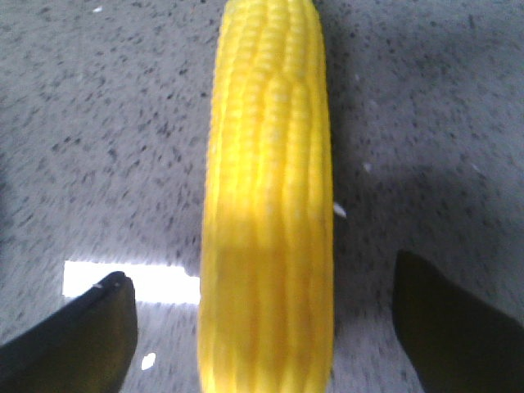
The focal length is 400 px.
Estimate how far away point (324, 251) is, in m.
0.142
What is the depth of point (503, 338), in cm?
7.5
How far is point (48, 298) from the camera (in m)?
0.188
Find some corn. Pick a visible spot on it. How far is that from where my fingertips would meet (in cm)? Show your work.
Where the fingertips would meet: pixel (269, 297), depth ≈ 11.7 cm
Corn: pixel (266, 311), depth ≈ 13.3 cm
Forward = object depth - fingertip depth = 13.3 - 11.7 = 1.6 cm
Right of the fingertips ≈ -0.1 cm
Down from the fingertips ≈ 0.9 cm
Straight-line distance = √(forward² + right² + down²) = √(1.6² + (-0.1)² + 0.9²) = 1.8 cm
